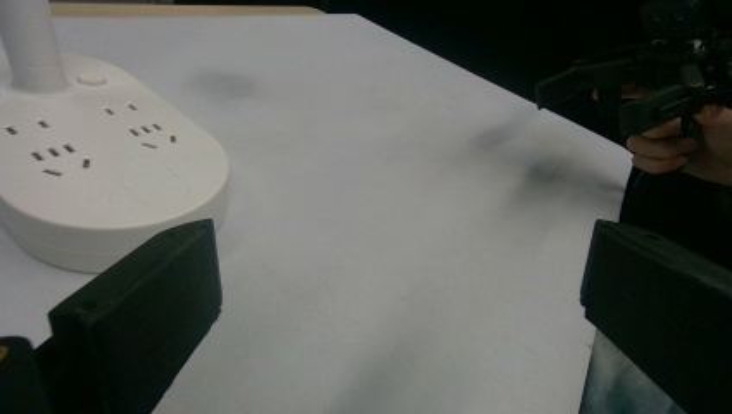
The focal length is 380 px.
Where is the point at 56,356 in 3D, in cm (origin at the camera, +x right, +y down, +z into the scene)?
(-4.4, 2.2, 5.3)

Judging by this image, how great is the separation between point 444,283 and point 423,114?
238 mm

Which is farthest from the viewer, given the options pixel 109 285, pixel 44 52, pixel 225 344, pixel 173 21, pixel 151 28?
pixel 173 21

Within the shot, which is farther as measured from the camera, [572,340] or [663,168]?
[663,168]

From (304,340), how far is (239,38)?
374 millimetres

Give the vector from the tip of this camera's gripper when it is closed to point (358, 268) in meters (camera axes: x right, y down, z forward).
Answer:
(-0.014, 0.029, 0.101)

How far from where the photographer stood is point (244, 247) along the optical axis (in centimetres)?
20.0

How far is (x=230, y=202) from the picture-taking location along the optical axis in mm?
223

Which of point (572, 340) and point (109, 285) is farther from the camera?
point (572, 340)

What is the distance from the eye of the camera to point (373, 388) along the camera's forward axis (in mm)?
162

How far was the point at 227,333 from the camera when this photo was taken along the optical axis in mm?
162

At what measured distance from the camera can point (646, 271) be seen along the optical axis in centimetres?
7.0

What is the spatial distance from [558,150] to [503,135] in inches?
2.98

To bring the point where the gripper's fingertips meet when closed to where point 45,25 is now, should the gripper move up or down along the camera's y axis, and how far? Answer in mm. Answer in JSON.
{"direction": "up", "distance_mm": 97}

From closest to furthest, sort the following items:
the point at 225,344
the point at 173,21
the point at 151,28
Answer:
the point at 225,344, the point at 151,28, the point at 173,21

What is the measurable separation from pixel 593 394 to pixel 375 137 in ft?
0.796

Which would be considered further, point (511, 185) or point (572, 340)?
point (511, 185)

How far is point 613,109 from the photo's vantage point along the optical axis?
1.075 feet

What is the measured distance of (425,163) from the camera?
1.078 ft

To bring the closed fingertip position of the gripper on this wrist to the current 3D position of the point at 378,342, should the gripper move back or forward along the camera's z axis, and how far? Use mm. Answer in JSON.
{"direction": "forward", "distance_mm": 68}

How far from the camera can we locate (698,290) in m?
0.062

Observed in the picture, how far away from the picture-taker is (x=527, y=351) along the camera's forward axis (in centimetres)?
20.3

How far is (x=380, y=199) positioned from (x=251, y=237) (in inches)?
3.92

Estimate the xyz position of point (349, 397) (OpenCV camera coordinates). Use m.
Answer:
(-0.006, 0.081, 0.157)

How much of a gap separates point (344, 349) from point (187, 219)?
0.308 ft

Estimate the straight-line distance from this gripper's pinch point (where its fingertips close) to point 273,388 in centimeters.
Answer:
9.1

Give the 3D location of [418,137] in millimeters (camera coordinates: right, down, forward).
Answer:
(53, -67, 364)
